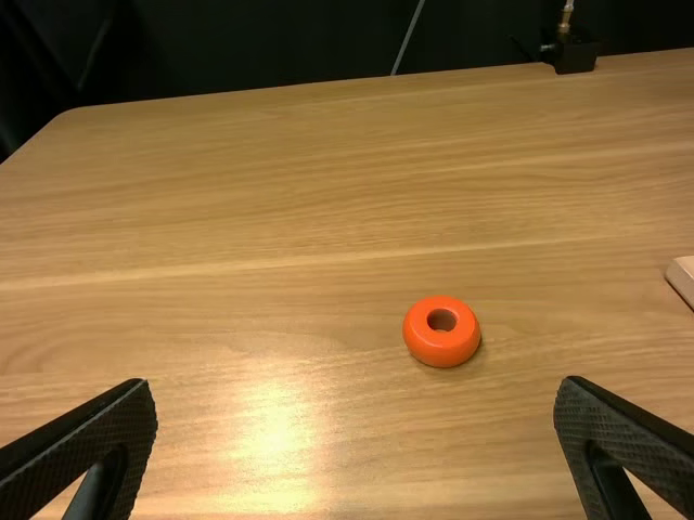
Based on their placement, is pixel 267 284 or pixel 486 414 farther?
pixel 267 284

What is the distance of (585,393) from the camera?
0.074 metres

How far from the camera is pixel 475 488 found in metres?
0.191

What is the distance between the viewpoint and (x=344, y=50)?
2.035ft

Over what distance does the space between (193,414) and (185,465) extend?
0.090 feet

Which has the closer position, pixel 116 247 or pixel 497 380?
pixel 497 380

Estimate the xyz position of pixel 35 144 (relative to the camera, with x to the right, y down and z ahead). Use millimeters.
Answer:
(-383, -138, 509)

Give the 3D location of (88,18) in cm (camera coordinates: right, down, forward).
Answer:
(-35.1, -32.1, 56.2)

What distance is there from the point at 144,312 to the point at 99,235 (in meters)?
0.117

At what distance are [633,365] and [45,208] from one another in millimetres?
490

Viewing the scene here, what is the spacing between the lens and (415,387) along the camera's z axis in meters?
0.231

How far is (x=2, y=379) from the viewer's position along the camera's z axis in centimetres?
25.9

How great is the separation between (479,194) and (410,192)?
0.190ft

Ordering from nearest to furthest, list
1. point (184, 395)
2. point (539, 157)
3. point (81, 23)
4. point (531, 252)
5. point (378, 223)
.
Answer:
point (184, 395), point (531, 252), point (378, 223), point (539, 157), point (81, 23)

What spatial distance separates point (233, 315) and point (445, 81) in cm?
41.7

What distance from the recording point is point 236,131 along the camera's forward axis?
0.485 m

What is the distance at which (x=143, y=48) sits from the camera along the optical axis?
59.2 cm

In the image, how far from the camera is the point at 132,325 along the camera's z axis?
0.927 ft

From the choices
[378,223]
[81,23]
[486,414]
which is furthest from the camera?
[81,23]

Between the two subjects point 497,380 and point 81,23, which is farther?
point 81,23

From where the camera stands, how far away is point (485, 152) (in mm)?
405

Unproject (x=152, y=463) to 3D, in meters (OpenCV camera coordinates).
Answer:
(-0.100, 0.104, 0.213)

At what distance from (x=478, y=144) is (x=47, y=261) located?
1.303 ft
